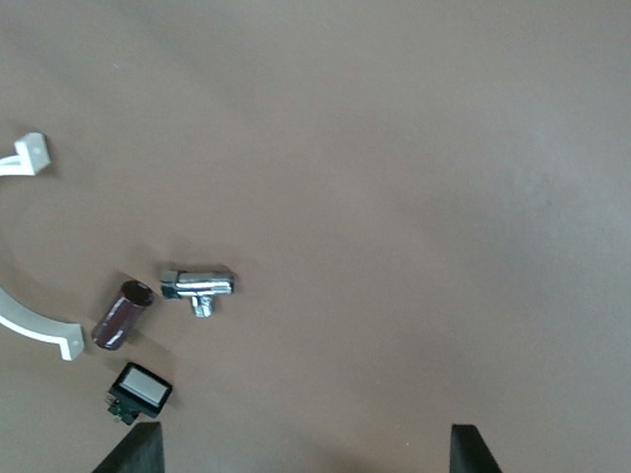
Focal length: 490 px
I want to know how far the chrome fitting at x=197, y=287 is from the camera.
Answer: Maybe 41 cm.
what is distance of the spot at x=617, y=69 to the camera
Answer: 34 cm, roughly.
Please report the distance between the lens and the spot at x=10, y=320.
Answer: The spot at x=10, y=320 sits about 44 cm away.
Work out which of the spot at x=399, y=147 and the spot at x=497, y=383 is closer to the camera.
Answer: The spot at x=399, y=147, it seems.
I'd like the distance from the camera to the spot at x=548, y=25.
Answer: Its depth is about 33 cm.
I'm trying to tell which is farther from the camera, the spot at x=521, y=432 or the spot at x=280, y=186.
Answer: The spot at x=521, y=432 lies farther out.
